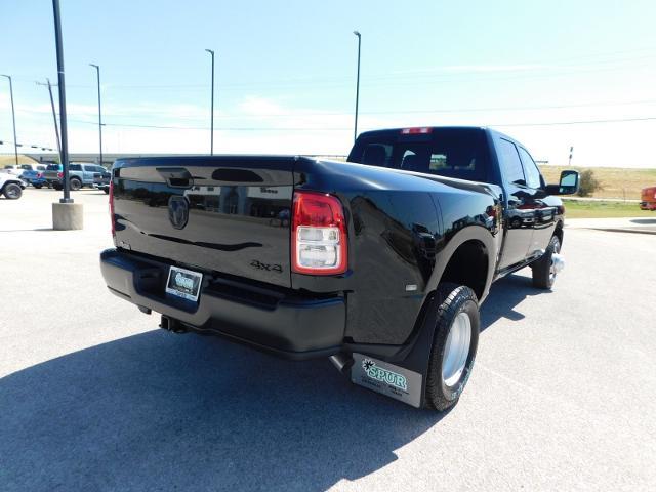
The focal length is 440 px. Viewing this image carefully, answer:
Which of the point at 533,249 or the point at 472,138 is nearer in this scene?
the point at 472,138

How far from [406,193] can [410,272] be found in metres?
0.40

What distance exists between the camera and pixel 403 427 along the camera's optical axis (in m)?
2.52

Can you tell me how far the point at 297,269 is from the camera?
1.99 meters

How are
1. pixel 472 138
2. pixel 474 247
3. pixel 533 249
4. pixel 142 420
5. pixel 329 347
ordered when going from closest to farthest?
1. pixel 329 347
2. pixel 142 420
3. pixel 474 247
4. pixel 472 138
5. pixel 533 249

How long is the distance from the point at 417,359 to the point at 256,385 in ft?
3.73

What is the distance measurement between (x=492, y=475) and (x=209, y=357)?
82.8 inches

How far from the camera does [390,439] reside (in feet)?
7.88

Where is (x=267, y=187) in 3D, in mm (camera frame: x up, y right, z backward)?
(277, -286, -2066)

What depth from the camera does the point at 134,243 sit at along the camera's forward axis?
9.47 ft

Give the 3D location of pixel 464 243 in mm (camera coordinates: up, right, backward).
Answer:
(17, 929, -2986)

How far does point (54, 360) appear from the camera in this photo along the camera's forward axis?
3197 mm

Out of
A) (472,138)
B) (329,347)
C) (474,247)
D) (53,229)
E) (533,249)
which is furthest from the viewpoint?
(53,229)

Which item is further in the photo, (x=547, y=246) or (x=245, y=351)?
(x=547, y=246)

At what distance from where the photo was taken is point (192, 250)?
96.6 inches

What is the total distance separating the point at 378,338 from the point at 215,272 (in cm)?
92

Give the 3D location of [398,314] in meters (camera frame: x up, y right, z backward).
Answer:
(-0.35, 0.36, -2.25)

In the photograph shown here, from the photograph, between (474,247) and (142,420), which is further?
(474,247)

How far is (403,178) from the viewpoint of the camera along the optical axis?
2.33m

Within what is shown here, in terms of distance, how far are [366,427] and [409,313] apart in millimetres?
734

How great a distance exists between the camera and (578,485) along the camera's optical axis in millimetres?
2074

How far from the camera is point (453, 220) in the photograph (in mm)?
2568

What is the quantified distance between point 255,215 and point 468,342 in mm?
1717
